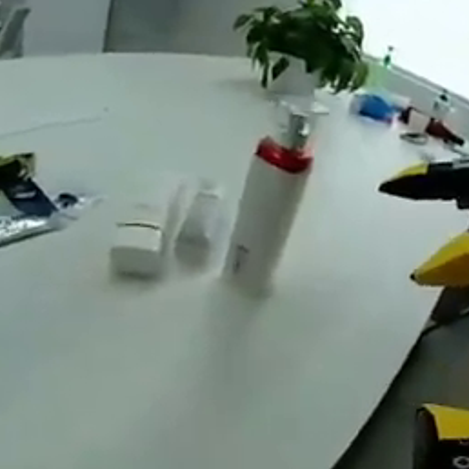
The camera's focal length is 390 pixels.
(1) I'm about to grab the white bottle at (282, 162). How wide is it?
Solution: Something like 45 mm.
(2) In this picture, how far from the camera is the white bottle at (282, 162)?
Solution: It's roughly 266 mm from the lens.
